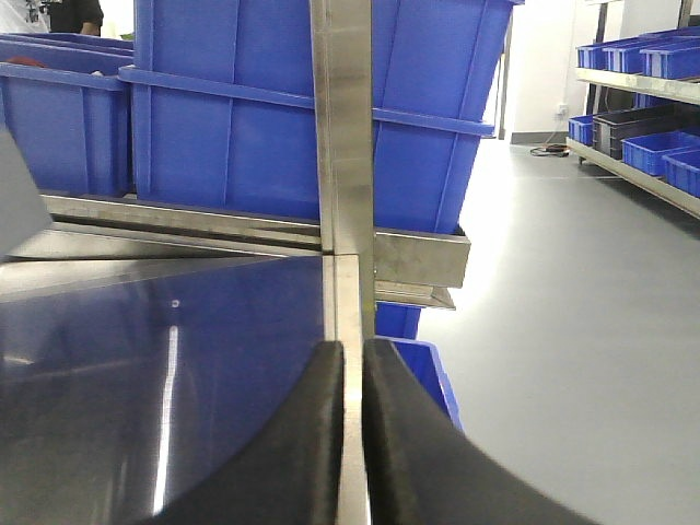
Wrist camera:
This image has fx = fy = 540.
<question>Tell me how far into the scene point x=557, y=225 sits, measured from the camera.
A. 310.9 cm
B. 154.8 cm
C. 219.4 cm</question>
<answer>A.</answer>
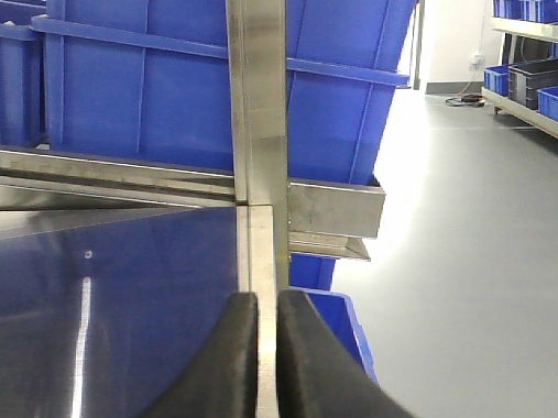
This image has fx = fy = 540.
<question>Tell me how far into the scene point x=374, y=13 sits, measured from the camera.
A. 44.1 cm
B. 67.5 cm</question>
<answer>B.</answer>
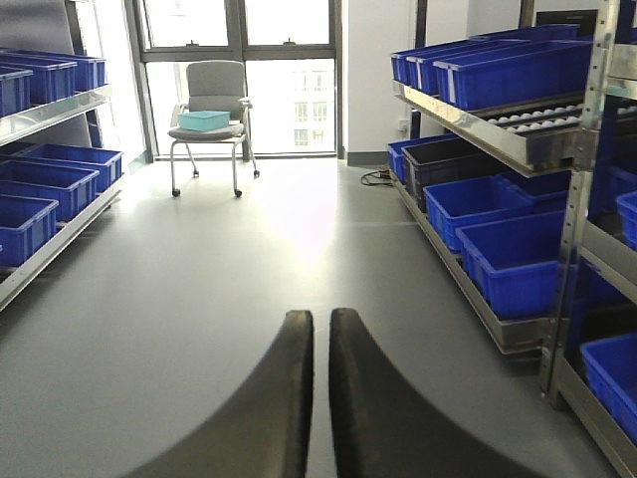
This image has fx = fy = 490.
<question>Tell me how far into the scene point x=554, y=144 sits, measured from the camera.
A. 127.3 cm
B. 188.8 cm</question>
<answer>A.</answer>
